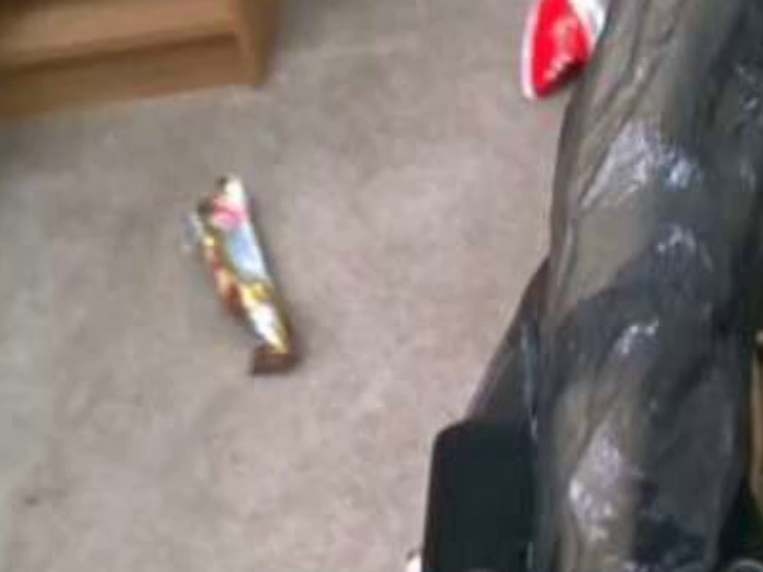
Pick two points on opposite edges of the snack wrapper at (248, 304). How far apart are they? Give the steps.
Physical size ≈ 17.6 cm
Edges: (212, 191), (270, 372)
Size in the image = sqrt((270 - 212)^2 + (372 - 191)^2) = 190 px
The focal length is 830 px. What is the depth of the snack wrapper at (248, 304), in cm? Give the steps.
Distance = focal length * physical size / size in the image = 830 * 17.6 / 190 = 76.9 cm
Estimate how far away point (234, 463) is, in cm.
67.7
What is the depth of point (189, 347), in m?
0.75
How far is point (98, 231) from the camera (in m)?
0.85
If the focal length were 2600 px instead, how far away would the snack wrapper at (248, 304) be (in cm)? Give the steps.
Distance = focal length * physical size / size in the image = 2600 * 17.6 / 190 = 240.8 cm
